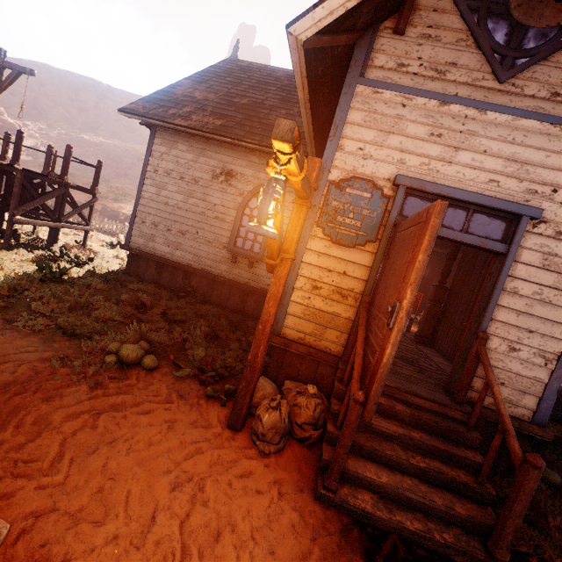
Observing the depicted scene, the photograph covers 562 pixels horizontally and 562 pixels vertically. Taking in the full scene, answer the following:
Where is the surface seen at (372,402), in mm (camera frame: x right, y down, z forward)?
(889, 1178, 2723)

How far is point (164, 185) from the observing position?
29.4ft

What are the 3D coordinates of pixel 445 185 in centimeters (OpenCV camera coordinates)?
(227, -131, 387)

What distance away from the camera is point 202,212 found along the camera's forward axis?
880cm

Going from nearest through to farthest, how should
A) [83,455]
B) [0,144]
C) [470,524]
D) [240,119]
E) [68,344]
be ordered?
[83,455]
[470,524]
[68,344]
[240,119]
[0,144]

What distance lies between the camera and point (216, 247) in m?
8.78

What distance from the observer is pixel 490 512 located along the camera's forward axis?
9.70 ft

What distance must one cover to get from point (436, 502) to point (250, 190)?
795 centimetres

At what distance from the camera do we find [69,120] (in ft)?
175

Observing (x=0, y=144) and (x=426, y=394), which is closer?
(x=426, y=394)

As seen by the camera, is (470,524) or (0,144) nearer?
(470,524)

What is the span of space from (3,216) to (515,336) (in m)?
14.3

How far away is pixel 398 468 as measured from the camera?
316 cm

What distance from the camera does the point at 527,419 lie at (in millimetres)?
3986

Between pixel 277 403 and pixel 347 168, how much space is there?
3403 millimetres

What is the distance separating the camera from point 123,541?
2.01m

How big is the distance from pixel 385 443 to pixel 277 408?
52.8 inches

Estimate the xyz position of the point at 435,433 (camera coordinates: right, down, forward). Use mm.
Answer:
(1947, 1914, 3529)

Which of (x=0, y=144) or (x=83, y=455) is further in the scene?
(x=0, y=144)

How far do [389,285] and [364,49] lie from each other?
11.3 ft

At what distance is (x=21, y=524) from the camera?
1906 mm

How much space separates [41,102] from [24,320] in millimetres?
70771

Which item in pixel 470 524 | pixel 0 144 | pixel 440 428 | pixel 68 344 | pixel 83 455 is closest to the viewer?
pixel 83 455
